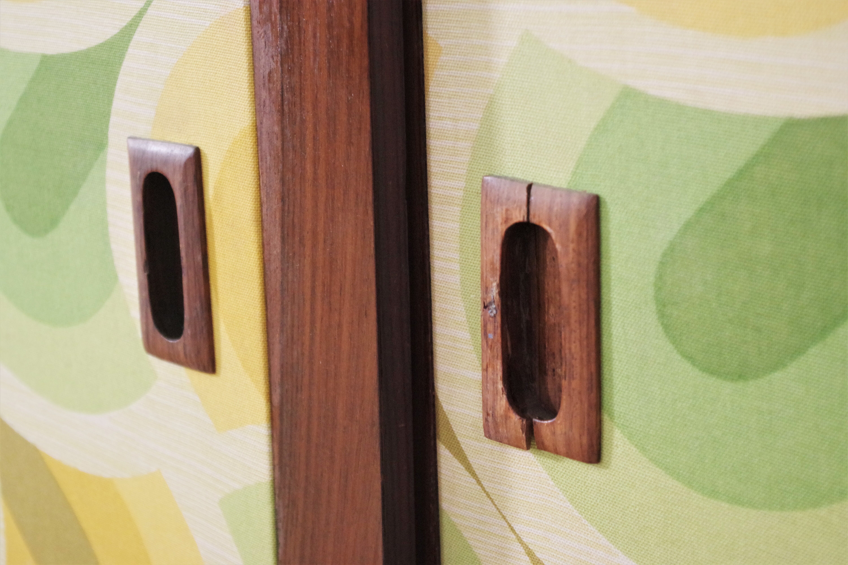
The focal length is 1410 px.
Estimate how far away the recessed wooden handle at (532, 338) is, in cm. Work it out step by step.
Edges: (540, 184), (540, 450)
Real span ≈ 7.9 cm
Span in the image = 450 - 184 = 266 px
Depth = focal length · real span / span in the image = 1410 · 7.9 / 266 = 41.9 cm
